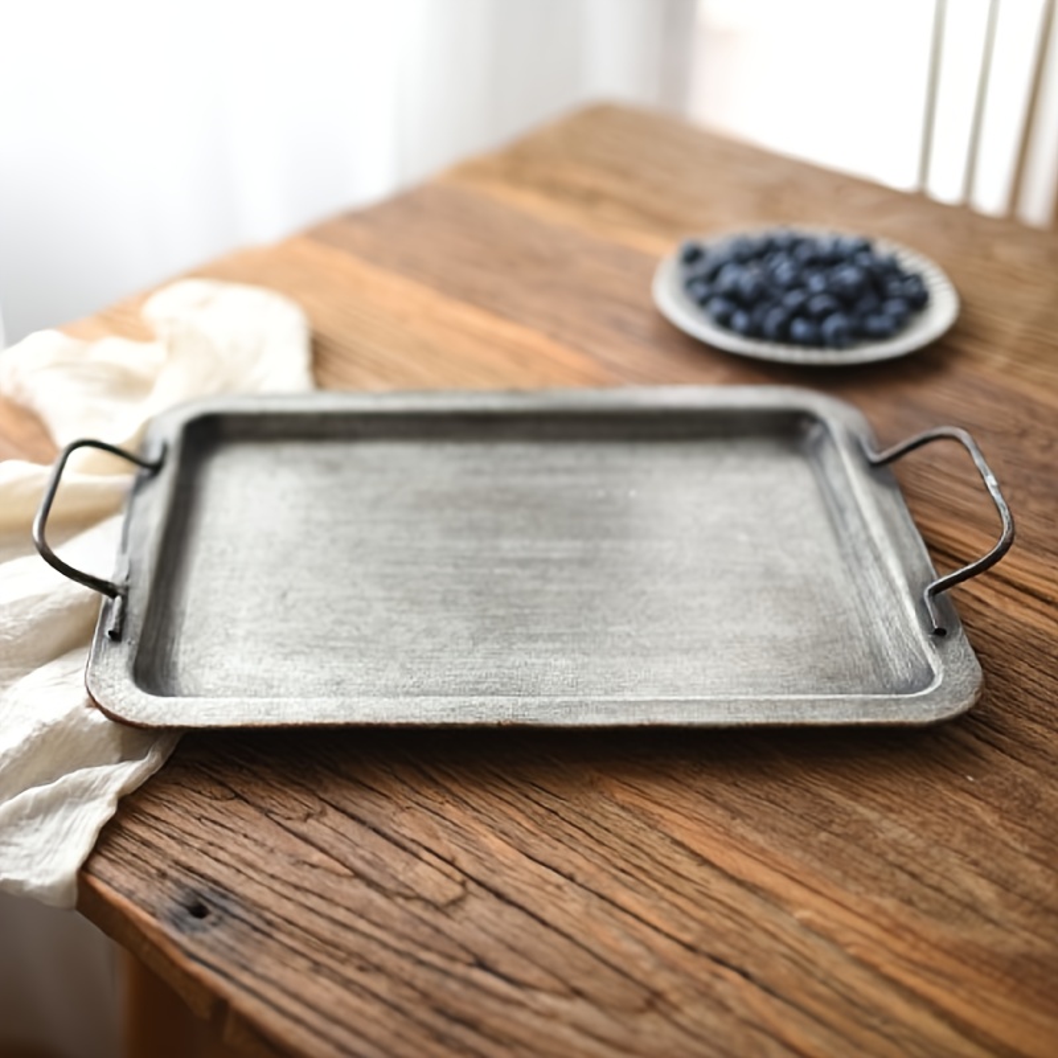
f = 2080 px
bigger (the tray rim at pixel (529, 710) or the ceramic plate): the tray rim
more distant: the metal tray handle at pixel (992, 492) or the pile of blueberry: the pile of blueberry
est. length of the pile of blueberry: 5.2 in
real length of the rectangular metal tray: 16.8 in
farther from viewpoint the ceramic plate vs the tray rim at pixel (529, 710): the ceramic plate
